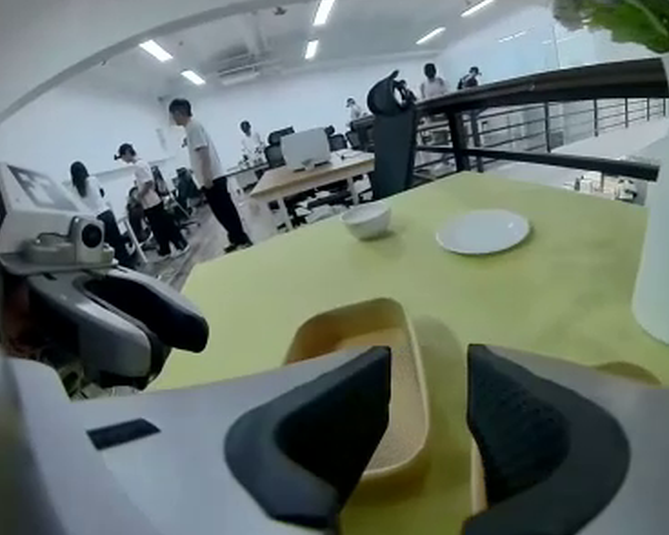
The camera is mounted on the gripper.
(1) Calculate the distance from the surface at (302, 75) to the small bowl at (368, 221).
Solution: They're about 5.274 m apart.
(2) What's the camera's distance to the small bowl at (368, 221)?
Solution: Approximately 0.488 m.
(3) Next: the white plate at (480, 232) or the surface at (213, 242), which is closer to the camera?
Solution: I'd say the white plate at (480, 232).
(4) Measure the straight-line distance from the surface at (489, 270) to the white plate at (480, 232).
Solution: Estimated: 0.103 m.
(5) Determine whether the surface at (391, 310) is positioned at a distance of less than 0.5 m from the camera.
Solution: yes
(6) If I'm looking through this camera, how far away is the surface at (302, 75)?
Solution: 4.466 m or so.
